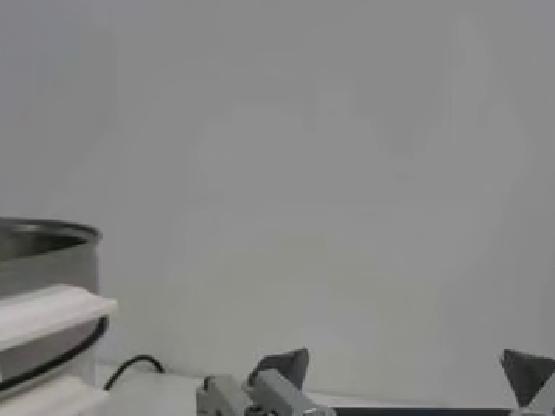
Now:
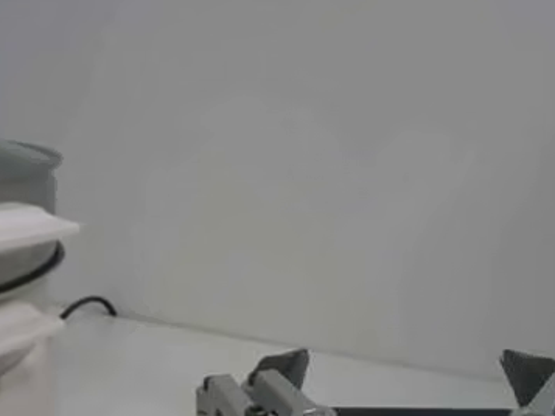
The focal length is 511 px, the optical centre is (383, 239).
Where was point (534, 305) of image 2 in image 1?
out of view
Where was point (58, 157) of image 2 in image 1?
[96, 235]
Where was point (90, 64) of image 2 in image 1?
[128, 138]
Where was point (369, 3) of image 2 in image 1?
[380, 58]
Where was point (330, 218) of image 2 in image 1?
[359, 265]
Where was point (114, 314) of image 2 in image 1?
[161, 370]
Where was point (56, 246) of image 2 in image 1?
[100, 319]
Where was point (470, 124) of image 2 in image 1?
[488, 164]
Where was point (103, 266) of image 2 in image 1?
[149, 325]
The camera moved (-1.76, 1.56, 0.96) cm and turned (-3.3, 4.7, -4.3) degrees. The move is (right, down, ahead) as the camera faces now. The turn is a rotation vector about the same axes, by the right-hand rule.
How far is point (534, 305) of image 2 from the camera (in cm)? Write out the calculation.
In image 1: out of view, so can't triangulate
Depth ≈ 57.1 cm
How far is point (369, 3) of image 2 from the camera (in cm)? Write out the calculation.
In image 1: (380, 58)
Lens distortion: small
Without the rotation = (380, 58) rotated by (3.3, -4.7, 4.3) degrees = (353, 22)
Shift in y = 22 − 3 = 19 px
Pixels from centre = 22 − 239 = -217 px
Depth = (focal length × move down − pixels from centre × move ahead) / shift = (511 × 1.56 − (-217) × 0.96) / 19 = (797.16 − (-208.32)) / 19 = 1005.48 / 19 = 52.9 cm
